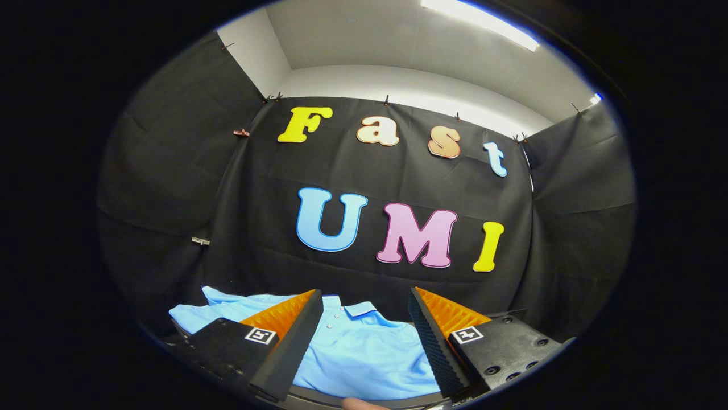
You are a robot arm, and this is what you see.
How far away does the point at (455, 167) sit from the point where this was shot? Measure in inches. From the viewpoint of this photo, the point at (455, 167) is 38.0 inches away.
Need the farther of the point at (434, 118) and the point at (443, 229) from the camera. Comparing the point at (434, 118) with the point at (443, 229), the object at greater depth is the point at (434, 118).
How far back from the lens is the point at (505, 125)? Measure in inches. From the viewpoint of this photo, the point at (505, 125) is 46.0 inches away.
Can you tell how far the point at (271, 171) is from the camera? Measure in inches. The distance from the camera to the point at (271, 171) is 36.3 inches.
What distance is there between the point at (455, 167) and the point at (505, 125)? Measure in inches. The estimated distance from the point at (505, 125) to the point at (455, 167) is 39.7 inches.
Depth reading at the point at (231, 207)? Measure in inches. Judging by eye, the point at (231, 207) is 33.1 inches from the camera.
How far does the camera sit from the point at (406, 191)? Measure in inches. Seen from the camera, the point at (406, 191) lies at a depth of 36.0 inches.
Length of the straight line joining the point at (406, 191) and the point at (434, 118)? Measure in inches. A string stretched from the point at (406, 191) to the point at (434, 118) would measure 27.7 inches.
